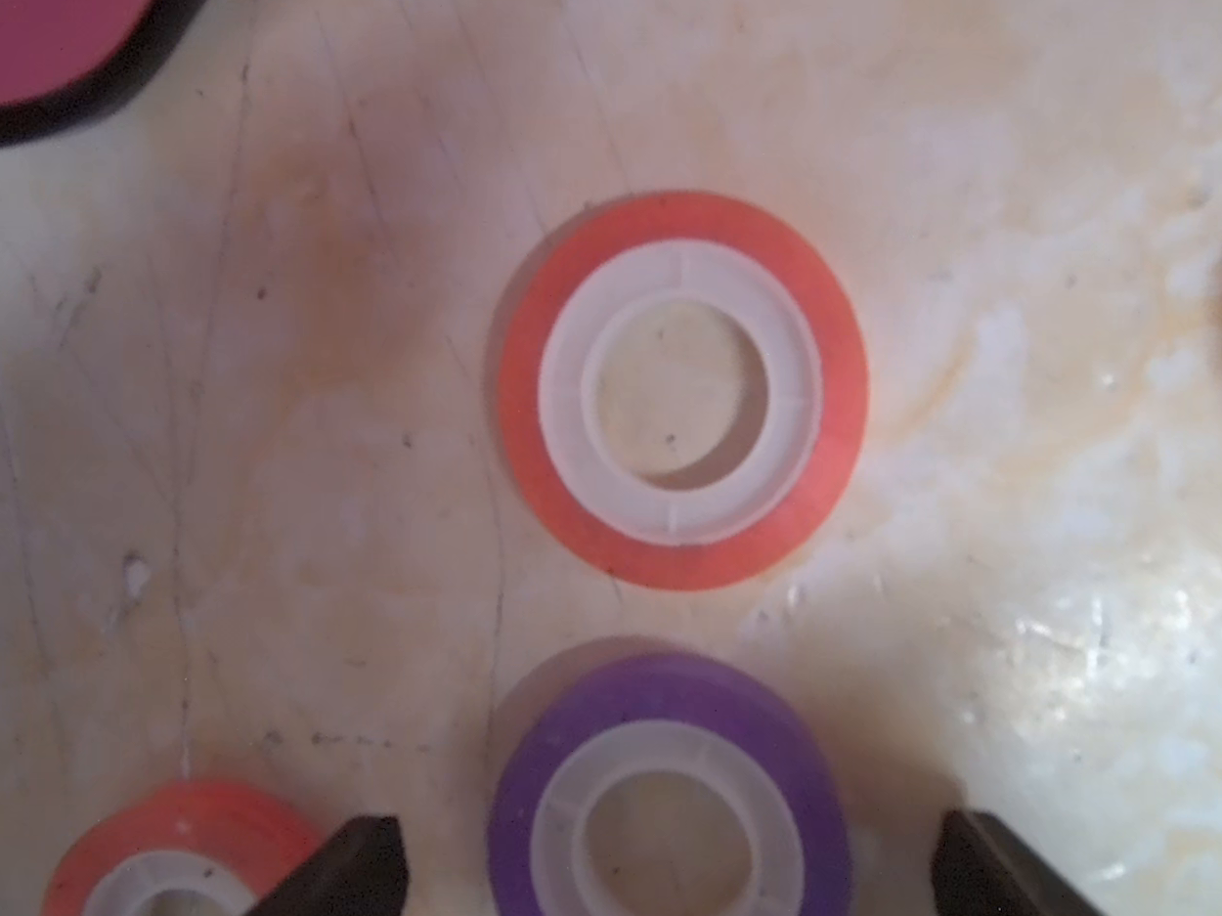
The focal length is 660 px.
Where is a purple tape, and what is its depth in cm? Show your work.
Pixel: (690, 689)
Edge pixels: (494, 899), (840, 809)
Size in the image = √((840 − 494)² + (899 − 809)²) = 358 px
Actual size ≈ 5.5 cm
Distance from the camera = focal length × actual size / size in the image = 660 × 5.5 / 358 = 10.1 cm
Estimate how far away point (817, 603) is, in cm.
9.8
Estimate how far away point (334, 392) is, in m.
0.105
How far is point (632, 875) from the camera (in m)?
0.104
